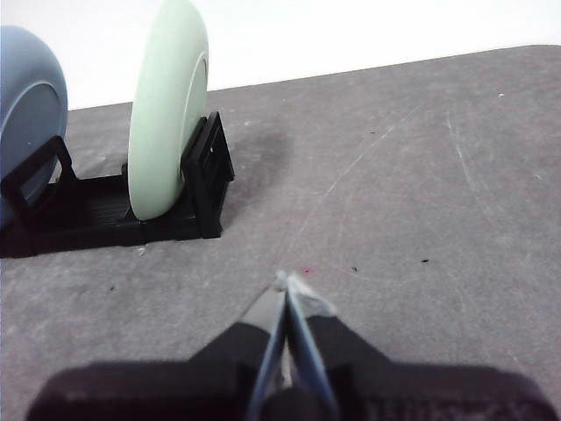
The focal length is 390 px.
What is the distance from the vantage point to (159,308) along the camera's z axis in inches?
11.81

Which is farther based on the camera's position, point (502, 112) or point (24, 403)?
point (502, 112)

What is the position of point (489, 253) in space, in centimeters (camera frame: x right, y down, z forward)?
(15.1, 3.4, 29.8)

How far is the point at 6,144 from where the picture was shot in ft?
1.096

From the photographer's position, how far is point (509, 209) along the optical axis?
338 millimetres

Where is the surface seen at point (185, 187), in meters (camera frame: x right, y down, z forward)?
(-0.092, -0.020, 0.357)

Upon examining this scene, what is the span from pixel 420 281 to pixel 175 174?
0.674ft

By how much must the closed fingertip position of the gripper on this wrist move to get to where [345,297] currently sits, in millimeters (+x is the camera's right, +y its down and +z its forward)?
(42, 37, 149)

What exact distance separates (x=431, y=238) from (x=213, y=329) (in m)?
0.184

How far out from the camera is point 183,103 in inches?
11.86

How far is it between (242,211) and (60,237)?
0.559 ft

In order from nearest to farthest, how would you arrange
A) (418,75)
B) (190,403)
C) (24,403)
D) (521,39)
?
(190,403), (24,403), (418,75), (521,39)

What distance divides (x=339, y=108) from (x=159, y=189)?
354 mm

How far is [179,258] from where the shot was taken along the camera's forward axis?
0.346 m

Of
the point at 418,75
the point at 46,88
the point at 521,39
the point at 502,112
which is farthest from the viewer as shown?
the point at 521,39

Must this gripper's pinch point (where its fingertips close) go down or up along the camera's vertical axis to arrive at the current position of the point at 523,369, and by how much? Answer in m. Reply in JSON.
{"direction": "down", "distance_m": 0.063}

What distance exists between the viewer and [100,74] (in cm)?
75.5

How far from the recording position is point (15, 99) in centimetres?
32.7

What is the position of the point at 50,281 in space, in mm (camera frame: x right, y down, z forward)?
(-206, 62, 345)

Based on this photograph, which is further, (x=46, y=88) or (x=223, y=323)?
(x=46, y=88)

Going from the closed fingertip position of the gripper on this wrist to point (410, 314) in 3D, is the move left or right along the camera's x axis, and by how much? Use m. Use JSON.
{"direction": "right", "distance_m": 0.082}

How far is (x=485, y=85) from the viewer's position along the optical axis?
577mm

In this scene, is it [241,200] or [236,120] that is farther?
[236,120]

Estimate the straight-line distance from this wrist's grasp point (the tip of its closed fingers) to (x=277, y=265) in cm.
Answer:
18.8

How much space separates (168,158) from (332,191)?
17.1 centimetres

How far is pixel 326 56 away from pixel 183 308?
581 mm

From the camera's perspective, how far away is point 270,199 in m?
0.406
